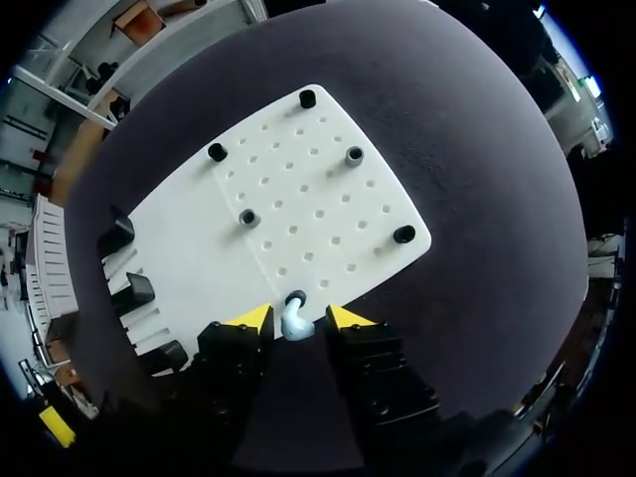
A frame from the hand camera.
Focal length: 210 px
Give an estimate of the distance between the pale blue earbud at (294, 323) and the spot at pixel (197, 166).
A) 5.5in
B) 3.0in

A) 5.5in

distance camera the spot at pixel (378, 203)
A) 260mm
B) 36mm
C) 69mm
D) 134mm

D) 134mm

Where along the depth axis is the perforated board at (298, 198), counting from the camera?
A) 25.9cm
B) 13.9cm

B) 13.9cm

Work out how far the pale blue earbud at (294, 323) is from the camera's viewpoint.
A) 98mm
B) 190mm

A) 98mm

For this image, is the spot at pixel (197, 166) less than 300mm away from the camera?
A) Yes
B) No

A) Yes

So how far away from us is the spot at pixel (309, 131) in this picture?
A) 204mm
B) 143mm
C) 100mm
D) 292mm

B) 143mm

